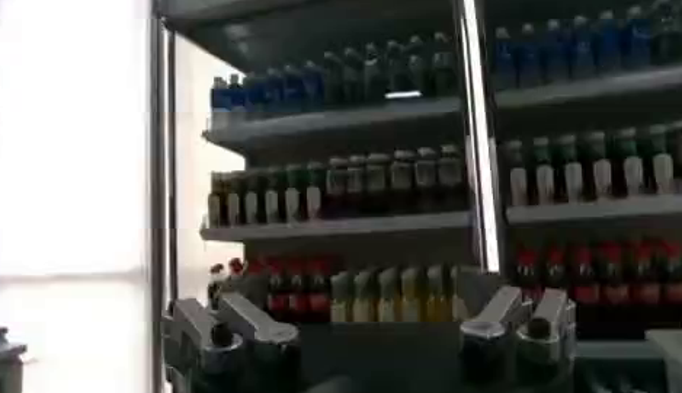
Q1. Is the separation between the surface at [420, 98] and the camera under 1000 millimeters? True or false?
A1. False.

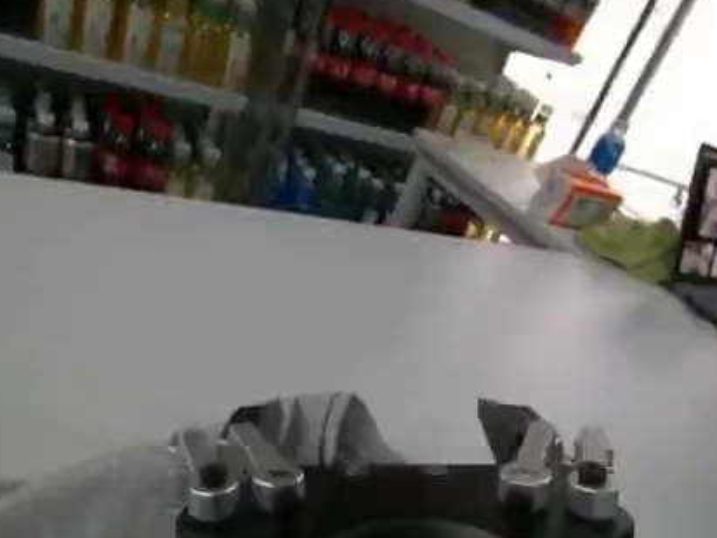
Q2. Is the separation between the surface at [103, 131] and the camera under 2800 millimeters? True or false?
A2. True.

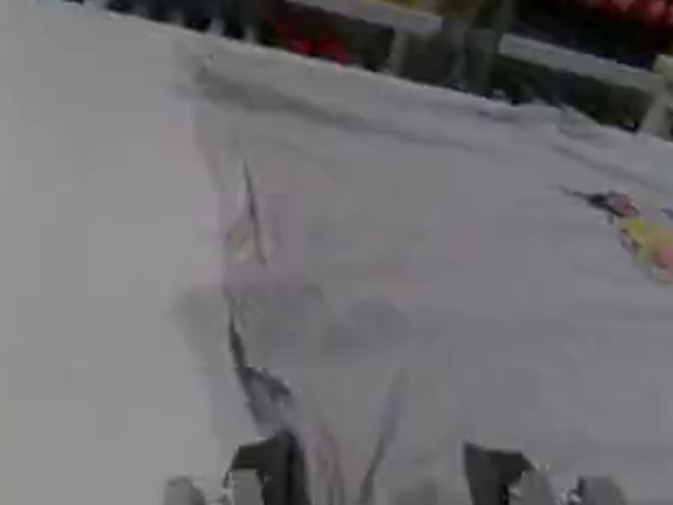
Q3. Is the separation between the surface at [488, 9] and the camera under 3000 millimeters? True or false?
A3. True.

